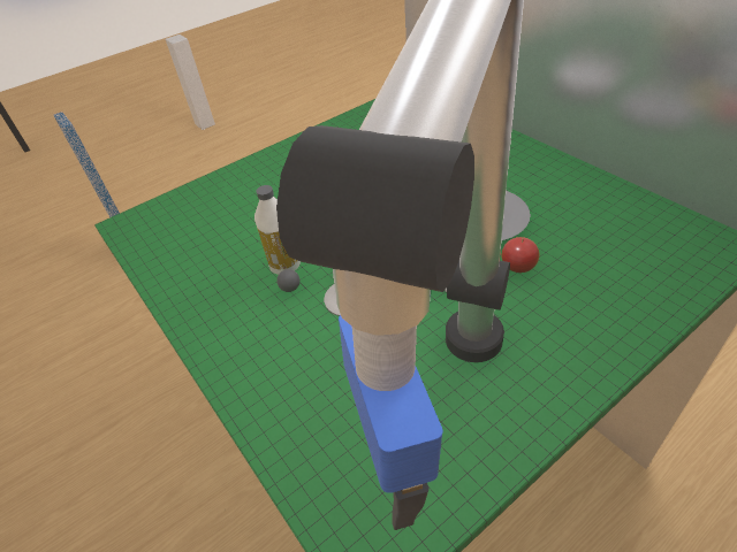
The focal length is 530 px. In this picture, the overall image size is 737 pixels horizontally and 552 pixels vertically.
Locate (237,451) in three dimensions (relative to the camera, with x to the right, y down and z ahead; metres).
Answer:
(-0.454, 0.610, 1.827)

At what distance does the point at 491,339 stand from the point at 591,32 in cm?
70.3

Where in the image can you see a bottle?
(271, 232)

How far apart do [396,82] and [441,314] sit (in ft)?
2.306

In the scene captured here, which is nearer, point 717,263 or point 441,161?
point 441,161

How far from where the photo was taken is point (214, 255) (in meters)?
1.145

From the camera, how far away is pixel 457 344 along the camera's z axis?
87.5cm

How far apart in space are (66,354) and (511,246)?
200.3 centimetres

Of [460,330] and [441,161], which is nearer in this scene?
[441,161]

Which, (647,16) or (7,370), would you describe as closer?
(647,16)

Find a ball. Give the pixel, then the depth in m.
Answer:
(288,281), 1.014 m

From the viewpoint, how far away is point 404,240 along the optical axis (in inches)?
9.36

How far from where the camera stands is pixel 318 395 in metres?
0.870

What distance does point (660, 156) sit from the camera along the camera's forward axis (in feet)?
3.639

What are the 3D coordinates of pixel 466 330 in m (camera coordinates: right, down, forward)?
(0.162, 0.090, 0.864)

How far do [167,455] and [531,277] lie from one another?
1.451 metres

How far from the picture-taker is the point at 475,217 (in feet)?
2.209

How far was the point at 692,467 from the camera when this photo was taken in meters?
1.648

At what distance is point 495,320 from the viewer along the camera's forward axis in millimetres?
903
